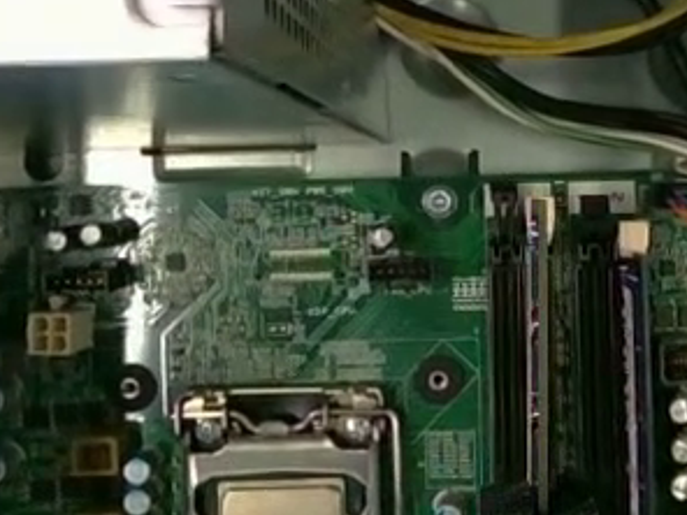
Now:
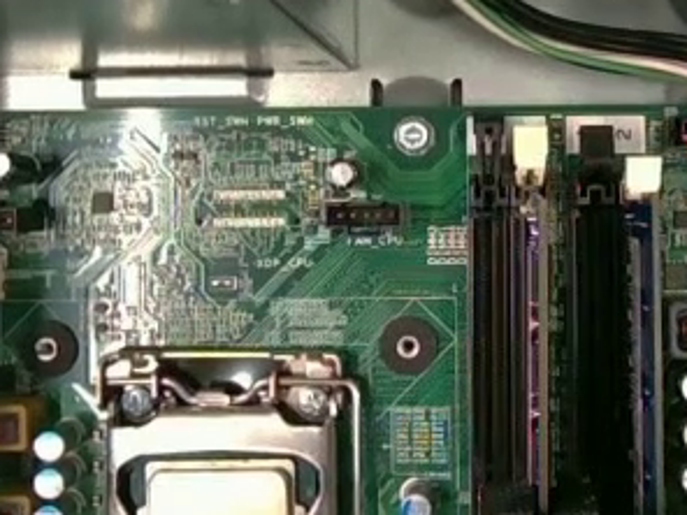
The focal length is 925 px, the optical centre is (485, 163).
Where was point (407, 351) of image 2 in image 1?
[437, 384]
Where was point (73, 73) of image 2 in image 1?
[144, 150]
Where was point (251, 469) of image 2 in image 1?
[308, 487]
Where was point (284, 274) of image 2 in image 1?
[331, 321]
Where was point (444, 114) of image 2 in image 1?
[464, 182]
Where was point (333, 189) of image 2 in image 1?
[372, 249]
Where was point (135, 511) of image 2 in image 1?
out of view
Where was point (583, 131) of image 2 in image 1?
[583, 198]
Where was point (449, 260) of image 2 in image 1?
[471, 307]
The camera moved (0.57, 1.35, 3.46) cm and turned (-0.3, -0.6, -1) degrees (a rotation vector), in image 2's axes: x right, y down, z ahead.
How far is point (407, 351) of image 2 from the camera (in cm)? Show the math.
Match in image 1: (437, 384)
Lens distortion: small
Without the rotation = (437, 384) rotated by (0.3, 0.6, 1) degrees = (443, 378)
Shift in x = 443 - 407 = 36 px
Pixels from centre = 443 - 485 = -42 px
Depth = (focal length * move right - pixels from centre * move ahead) / shift = (925 * 0.57 - (-42) * 3.46) / 36 = (527.25 - (-145.32)) / 36 = 672.57 / 36 = 18.7 cm
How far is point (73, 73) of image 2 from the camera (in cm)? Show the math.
Match in image 1: (144, 150)
Lens distortion: small
Without the rotation = (144, 150) rotated by (0.3, 0.6, 1) degrees = (155, 139)
Shift in x = 155 - 73 = 82 px
Pixels from centre = 155 - 485 = -330 px
Depth = (focal length * move right - pixels from centre * move ahead) / shift = (925 * 0.57 - (-330) * 3.46) / 82 = (527.25 - (-1141.8)) / 82 = 1669.05 / 82 = 20.4 cm
